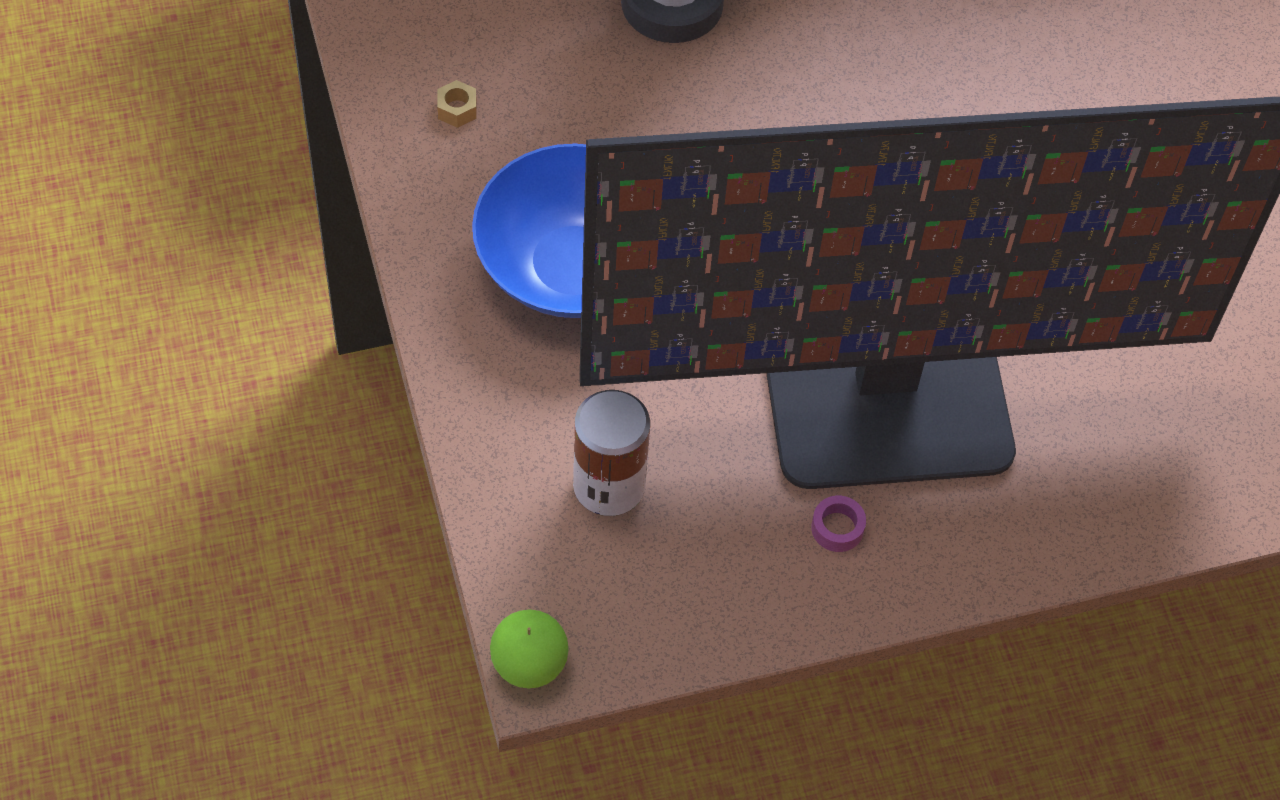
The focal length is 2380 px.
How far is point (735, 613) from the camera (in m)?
2.118
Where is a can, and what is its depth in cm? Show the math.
Location: (611, 452)
Edge pixels: (574, 452), (647, 453)
Apparent span = sqrt((647 - 574)^2 + (453 - 452)^2) = 73 px
Real span ≈ 6.4 cm
Distance = focal length * real span / apparent span = 2380 * 6.4 / 73 = 208.7 cm
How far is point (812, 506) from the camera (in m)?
2.176
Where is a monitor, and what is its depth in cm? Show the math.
Location: (916, 264)
Edge pixels: (581, 321), (1239, 280)
Apparent span = sqrt((1239 - 581)^2 + (321 - 280)^2) = 659 px
Real span ≈ 58.2 cm
Distance = focal length * real span / apparent span = 2380 * 58.2 / 659 = 210.2 cm
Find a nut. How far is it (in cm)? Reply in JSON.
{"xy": [456, 94], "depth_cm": 238.6}
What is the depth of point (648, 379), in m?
2.141
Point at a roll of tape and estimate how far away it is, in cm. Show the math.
Location: (842, 508)
Edge pixels: (831, 550), (845, 496)
Apparent span = sqrt((845 - 831)^2 + (550 - 496)^2) = 56 px
Real span ≈ 5.3 cm
Distance = focal length * real span / apparent span = 2380 * 5.3 / 56 = 225.2 cm
